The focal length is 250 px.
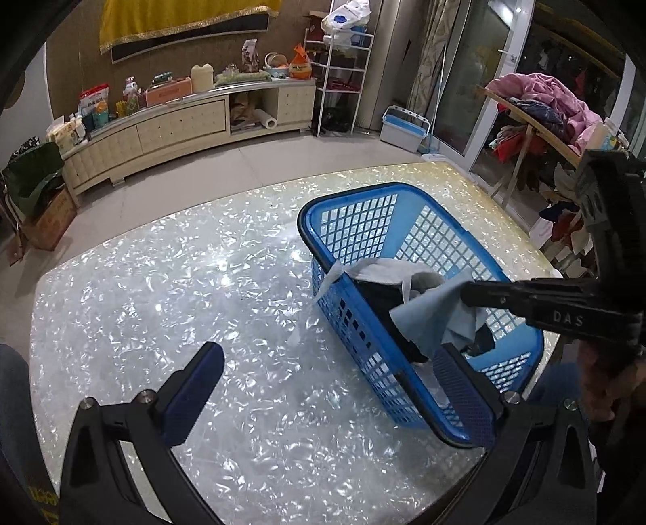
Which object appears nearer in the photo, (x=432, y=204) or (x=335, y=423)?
(x=335, y=423)

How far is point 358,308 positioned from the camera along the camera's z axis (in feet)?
0.607

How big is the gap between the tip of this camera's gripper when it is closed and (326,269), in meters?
0.079

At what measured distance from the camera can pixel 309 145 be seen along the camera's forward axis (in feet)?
4.903

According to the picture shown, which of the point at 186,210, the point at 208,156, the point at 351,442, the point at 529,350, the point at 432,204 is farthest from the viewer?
the point at 208,156

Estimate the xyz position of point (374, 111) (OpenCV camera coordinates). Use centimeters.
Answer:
(37.8, -124.9, 163.1)

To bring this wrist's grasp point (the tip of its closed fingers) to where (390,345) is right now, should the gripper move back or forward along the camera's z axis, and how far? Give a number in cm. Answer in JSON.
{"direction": "forward", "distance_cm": 3.8}

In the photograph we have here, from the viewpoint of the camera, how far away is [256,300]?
0.322 metres

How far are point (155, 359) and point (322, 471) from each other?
24.3cm

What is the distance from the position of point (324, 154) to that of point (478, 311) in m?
1.493

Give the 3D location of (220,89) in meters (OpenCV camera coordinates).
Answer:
(-0.607, -1.033, 1.037)

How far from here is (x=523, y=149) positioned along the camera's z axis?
0.629 metres

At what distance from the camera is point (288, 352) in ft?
0.941

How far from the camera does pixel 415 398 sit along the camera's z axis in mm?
148

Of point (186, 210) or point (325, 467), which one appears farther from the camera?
point (186, 210)

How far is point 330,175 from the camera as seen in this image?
1.721 feet

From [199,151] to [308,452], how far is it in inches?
66.27

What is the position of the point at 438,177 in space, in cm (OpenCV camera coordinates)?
(31.6, -26.4, 61.3)

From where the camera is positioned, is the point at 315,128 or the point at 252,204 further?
the point at 315,128

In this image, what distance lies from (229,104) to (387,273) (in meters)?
1.478

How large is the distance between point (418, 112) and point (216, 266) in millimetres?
2073

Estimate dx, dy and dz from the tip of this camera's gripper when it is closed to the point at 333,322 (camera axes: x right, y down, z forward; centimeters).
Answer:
(0.8, 2.5, 15.4)

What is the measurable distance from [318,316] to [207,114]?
1.444 m

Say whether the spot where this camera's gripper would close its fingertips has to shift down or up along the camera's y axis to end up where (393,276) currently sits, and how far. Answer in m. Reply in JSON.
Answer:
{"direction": "up", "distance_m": 0.028}

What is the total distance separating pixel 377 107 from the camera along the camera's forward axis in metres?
1.612

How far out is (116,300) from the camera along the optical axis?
27.7 cm

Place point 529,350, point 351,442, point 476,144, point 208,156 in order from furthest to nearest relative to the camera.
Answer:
point 476,144 > point 208,156 > point 351,442 > point 529,350
